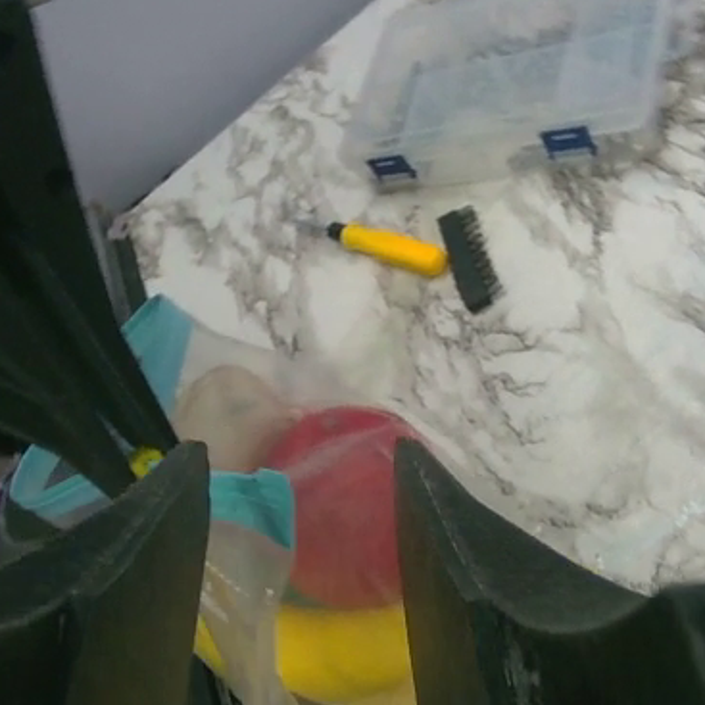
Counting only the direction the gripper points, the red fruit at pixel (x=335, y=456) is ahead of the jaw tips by 61 mm.
